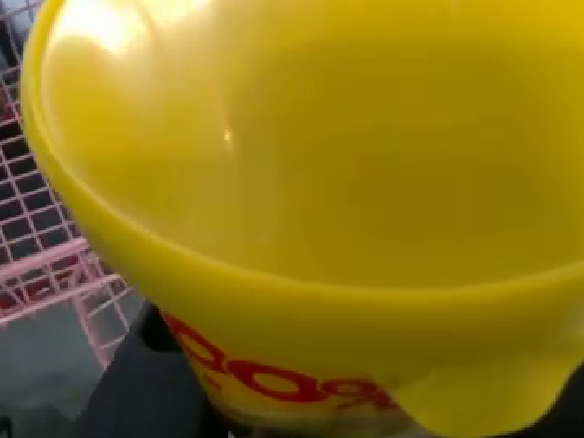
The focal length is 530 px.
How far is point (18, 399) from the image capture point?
0.97 metres

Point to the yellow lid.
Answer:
(378, 165)

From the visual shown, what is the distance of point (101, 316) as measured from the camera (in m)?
0.97

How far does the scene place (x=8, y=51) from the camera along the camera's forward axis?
0.53 meters

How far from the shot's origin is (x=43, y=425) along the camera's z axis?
0.96m

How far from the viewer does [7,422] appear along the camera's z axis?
952mm
